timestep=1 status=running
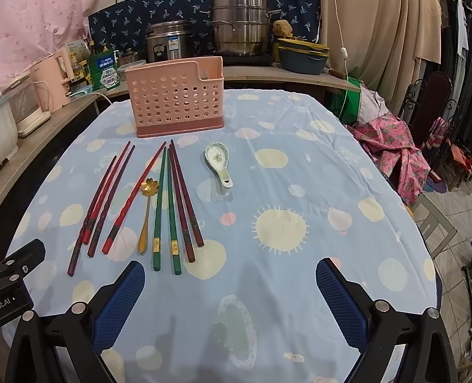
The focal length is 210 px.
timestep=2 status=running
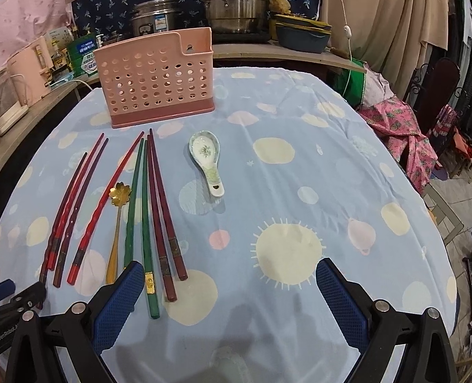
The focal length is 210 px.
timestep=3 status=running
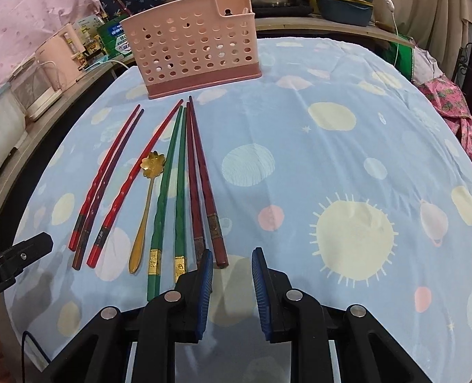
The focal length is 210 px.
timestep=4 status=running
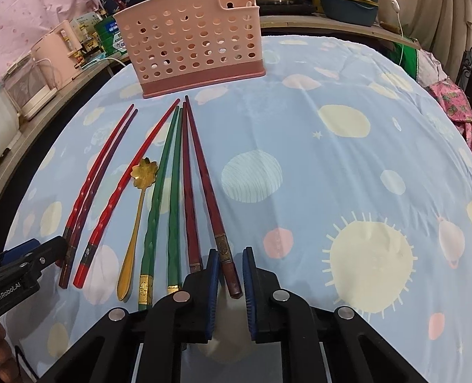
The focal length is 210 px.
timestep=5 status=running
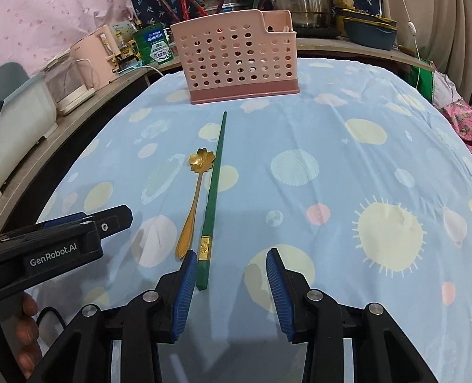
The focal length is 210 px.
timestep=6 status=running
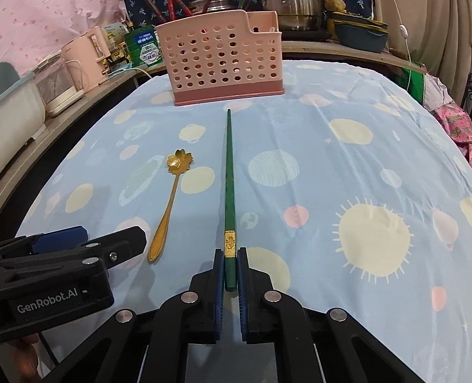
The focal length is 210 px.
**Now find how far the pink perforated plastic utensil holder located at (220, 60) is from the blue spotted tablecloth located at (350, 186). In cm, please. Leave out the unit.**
24.9

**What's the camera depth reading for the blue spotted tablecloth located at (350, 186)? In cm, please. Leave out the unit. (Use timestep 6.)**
16.1

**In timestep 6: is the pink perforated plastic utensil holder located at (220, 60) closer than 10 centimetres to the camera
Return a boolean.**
False

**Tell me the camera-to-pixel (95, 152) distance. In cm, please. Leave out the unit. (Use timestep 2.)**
27.0

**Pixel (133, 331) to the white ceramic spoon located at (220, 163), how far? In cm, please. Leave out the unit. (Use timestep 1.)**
25.9

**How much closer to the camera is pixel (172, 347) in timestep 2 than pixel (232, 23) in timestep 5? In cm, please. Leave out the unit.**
10.8

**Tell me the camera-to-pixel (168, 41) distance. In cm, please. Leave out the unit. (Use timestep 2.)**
23.2

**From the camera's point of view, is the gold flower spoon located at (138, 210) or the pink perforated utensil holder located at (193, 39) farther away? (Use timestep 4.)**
pink perforated utensil holder

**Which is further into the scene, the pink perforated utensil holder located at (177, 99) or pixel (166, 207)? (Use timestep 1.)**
pink perforated utensil holder located at (177, 99)

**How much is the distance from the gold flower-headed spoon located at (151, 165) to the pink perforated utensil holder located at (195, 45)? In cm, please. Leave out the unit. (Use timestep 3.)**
18.5

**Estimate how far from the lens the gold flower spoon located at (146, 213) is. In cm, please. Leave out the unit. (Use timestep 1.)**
25.9

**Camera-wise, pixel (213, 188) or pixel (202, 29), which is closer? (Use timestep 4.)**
pixel (213, 188)

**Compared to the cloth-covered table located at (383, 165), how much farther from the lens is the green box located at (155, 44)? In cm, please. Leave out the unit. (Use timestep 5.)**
45.8

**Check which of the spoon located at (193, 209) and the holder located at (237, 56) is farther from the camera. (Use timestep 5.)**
holder

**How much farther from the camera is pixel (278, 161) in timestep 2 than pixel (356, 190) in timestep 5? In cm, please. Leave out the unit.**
9.1

